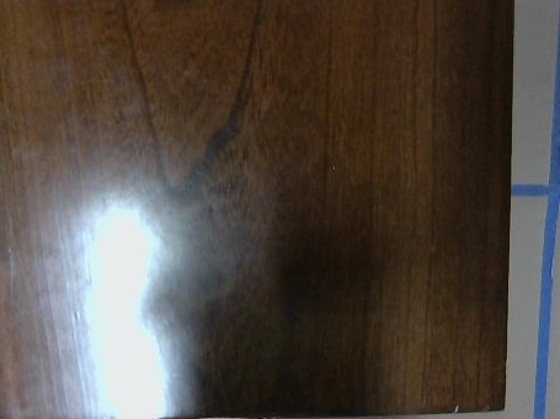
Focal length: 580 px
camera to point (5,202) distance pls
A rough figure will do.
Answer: 28 cm
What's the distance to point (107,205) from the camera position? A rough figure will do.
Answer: 28 cm
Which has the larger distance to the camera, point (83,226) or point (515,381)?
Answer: Point (515,381)
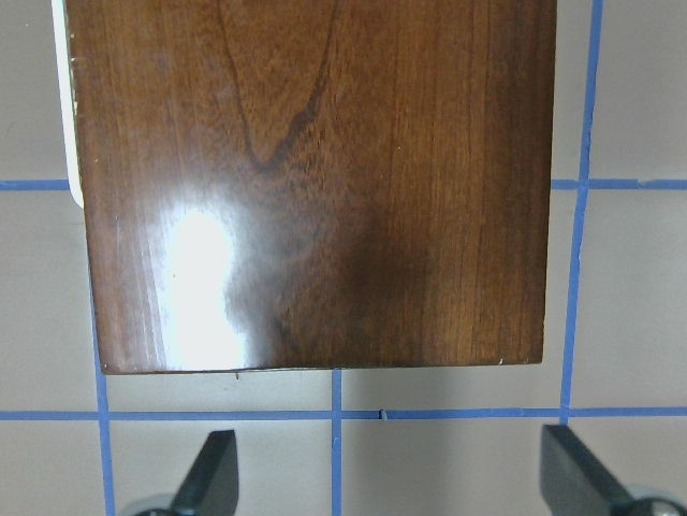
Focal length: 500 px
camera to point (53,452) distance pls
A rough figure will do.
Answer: 54 cm
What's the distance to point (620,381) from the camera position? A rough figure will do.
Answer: 55 cm
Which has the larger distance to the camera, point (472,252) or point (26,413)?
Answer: Point (26,413)
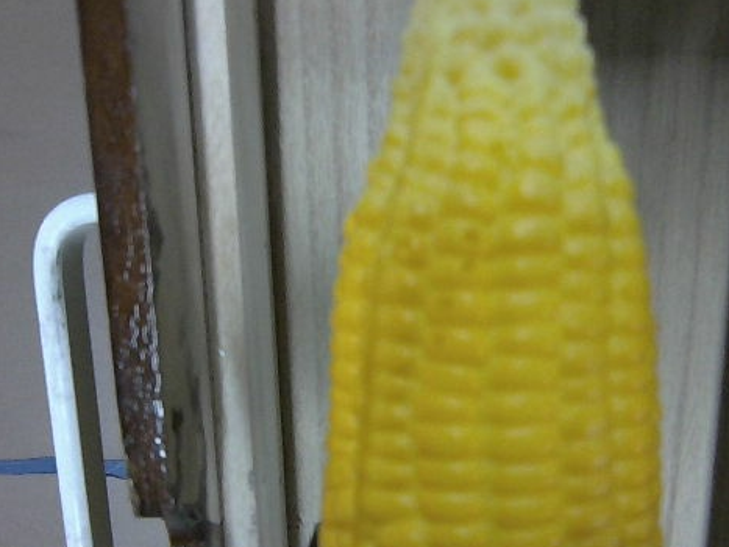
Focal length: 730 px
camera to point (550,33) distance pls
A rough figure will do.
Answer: 10 cm
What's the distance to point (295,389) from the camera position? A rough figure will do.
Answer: 20 cm
